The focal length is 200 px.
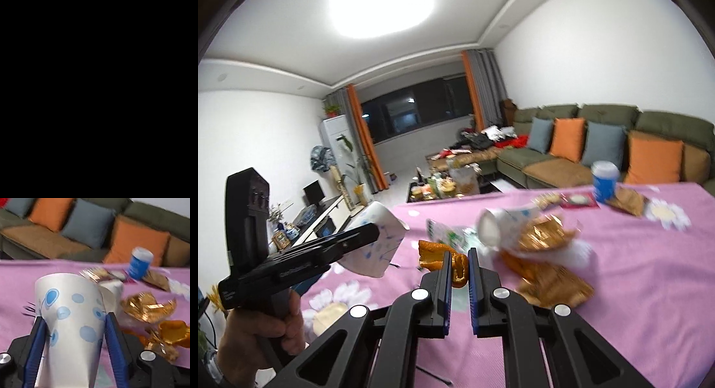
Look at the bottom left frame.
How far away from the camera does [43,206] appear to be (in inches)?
71.70

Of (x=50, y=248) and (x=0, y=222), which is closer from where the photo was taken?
(x=50, y=248)

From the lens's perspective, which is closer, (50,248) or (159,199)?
(50,248)

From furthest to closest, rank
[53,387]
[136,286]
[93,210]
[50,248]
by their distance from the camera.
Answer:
[93,210]
[50,248]
[136,286]
[53,387]

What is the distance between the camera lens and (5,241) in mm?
1572

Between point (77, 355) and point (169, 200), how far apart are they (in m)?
1.868

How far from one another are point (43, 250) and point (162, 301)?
3.635ft

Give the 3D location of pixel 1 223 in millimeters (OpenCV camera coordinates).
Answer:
(-875, -639, 1616)

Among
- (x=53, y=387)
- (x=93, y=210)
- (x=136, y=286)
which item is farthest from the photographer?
(x=93, y=210)

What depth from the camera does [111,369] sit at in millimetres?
239

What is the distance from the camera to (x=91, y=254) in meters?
1.473

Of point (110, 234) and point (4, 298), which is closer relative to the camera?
point (4, 298)

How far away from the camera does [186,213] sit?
1549 mm

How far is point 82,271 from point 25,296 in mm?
158

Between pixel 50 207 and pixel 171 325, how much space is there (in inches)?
73.84

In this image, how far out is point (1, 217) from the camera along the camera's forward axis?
5.597ft

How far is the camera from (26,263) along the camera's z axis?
0.398 m

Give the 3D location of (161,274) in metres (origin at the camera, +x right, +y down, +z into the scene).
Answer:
(0.188, -0.048, 0.535)

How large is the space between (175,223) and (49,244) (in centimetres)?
103.4

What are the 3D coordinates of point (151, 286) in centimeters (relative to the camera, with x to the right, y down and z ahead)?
(14.4, -1.5, 48.7)

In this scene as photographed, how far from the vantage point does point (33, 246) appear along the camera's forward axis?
1.381 meters

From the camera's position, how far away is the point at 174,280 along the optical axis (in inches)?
22.58

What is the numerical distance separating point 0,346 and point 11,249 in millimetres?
1543
